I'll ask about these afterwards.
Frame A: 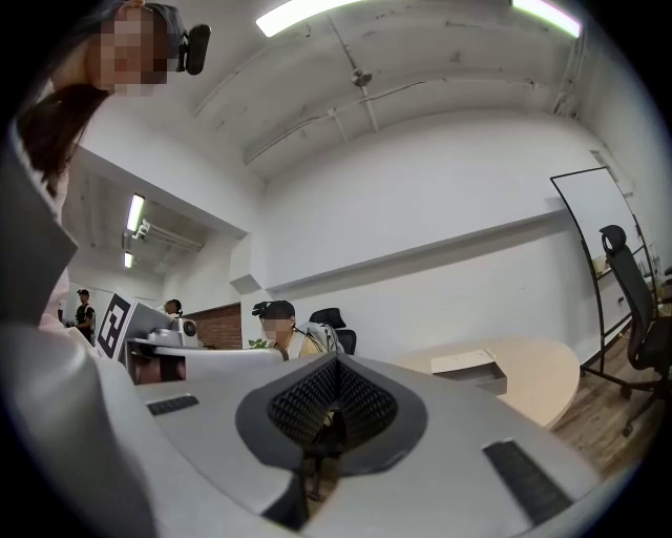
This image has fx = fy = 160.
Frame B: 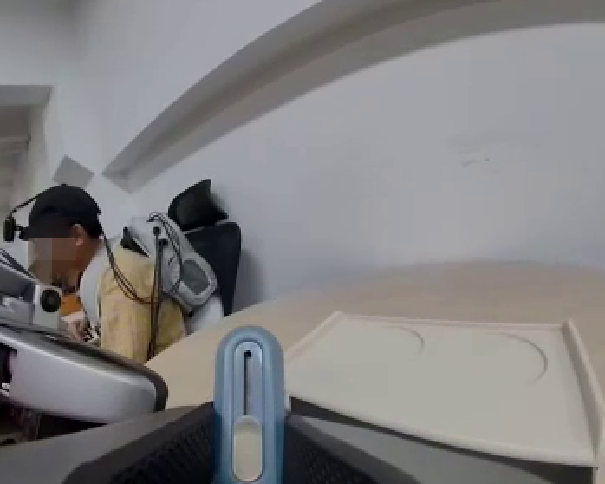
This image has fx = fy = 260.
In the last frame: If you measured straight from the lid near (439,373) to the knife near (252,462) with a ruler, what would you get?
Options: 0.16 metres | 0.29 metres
0.16 metres
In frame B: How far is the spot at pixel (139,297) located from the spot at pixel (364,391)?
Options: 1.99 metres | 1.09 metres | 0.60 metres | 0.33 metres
0.60 metres
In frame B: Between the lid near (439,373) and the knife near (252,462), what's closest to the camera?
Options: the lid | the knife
the knife
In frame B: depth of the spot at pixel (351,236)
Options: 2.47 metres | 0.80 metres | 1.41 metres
0.80 metres
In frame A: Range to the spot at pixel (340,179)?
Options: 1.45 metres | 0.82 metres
1.45 metres
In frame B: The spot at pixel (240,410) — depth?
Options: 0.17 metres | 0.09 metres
0.09 metres
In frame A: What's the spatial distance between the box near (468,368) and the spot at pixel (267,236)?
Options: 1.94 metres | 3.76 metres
1.94 metres
